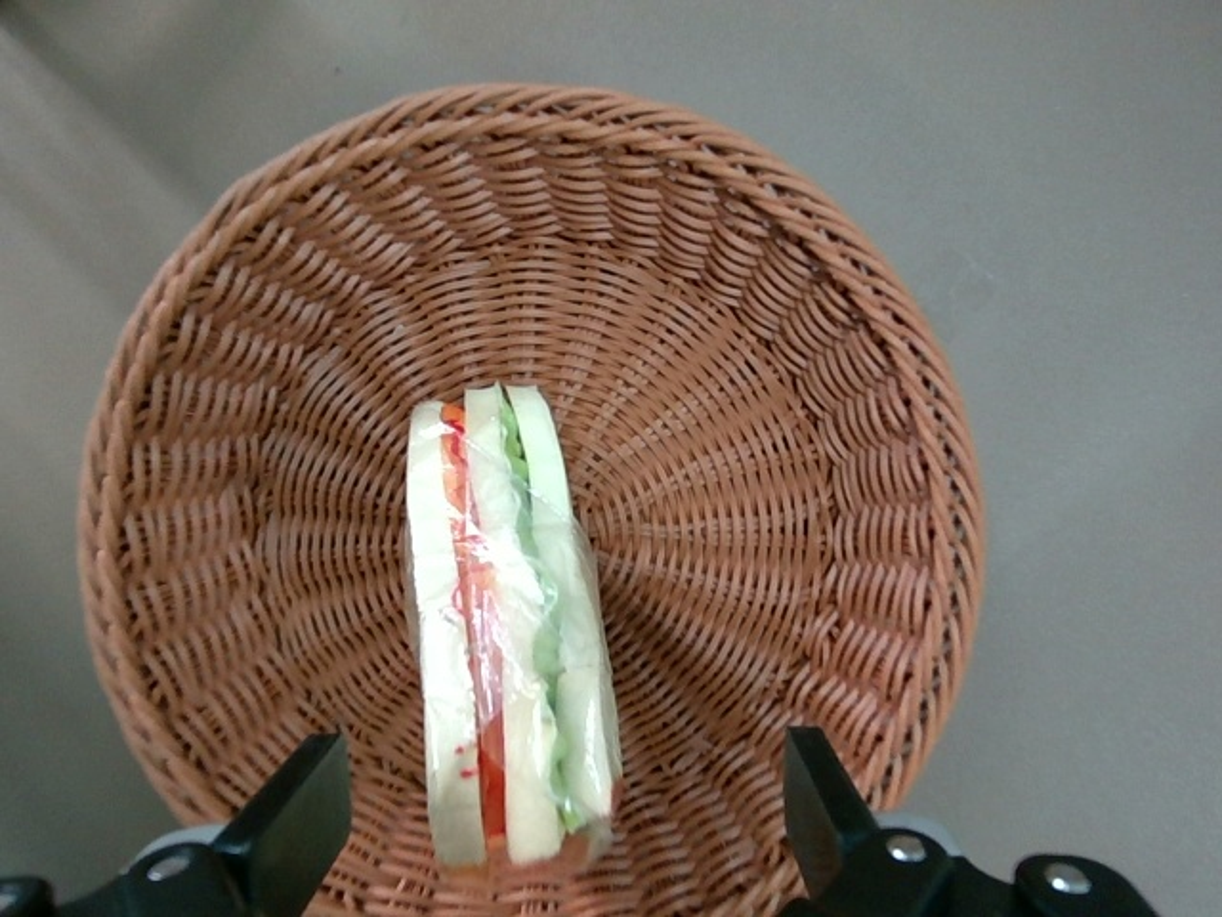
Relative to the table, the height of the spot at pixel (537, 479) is 0.08 m.
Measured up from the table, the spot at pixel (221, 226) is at 0.06 m.
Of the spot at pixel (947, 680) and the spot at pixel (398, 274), the spot at pixel (398, 274) is lower.
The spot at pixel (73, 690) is 0.00 m above the table.
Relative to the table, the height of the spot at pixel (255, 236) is 0.05 m.
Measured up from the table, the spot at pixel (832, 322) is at 0.04 m.
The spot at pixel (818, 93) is 0.00 m above the table.
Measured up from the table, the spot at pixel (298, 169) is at 0.06 m.
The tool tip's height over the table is 0.13 m.
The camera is 0.29 m above the table.
